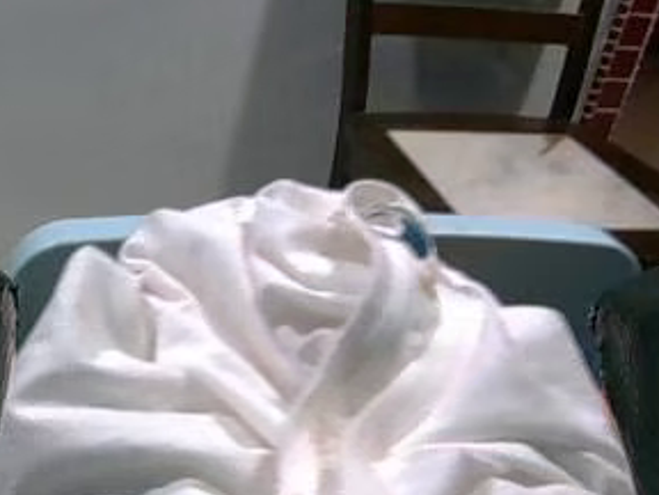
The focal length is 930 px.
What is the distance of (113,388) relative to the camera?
313 millimetres

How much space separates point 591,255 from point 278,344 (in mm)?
296

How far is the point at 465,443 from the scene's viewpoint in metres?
0.29

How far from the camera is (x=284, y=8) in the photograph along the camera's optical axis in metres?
1.25

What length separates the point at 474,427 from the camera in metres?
0.30

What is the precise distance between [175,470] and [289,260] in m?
0.10

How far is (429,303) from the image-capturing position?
337mm

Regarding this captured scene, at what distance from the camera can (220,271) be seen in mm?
366

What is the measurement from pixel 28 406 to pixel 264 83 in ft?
3.37

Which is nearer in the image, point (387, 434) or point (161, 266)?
point (387, 434)

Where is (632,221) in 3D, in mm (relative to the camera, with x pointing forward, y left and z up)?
(1082, -337, 28)

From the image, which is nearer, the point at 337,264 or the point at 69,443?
the point at 69,443

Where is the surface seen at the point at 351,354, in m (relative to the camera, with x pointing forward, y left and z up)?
(0.316, -0.007, -0.036)

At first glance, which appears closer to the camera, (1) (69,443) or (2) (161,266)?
(1) (69,443)

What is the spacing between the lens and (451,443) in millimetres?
288

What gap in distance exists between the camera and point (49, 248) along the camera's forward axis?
0.48m

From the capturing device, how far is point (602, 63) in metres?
1.42

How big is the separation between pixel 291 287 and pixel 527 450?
10.4 cm

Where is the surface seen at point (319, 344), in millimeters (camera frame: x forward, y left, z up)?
(335, 4, -35)

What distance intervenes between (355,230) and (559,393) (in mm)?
98

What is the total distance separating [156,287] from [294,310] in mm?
59
